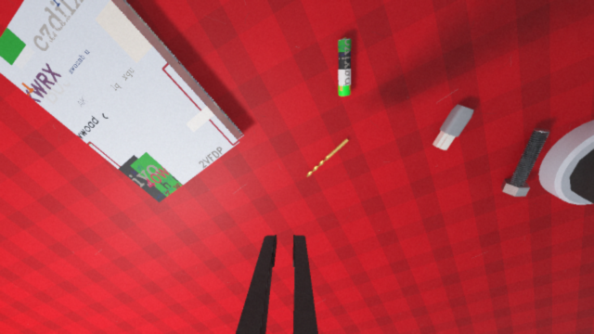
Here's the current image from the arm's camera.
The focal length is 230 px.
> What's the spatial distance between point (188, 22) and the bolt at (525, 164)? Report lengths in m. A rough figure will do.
0.34
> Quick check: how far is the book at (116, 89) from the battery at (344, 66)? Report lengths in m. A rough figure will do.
0.19
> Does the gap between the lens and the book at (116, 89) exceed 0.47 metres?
Nope
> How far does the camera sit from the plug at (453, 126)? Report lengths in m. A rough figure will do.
0.21
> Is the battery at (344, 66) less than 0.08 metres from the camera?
Nope
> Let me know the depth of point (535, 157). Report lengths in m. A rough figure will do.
0.22
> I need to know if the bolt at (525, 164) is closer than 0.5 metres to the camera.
Yep
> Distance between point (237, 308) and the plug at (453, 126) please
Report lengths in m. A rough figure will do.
0.38
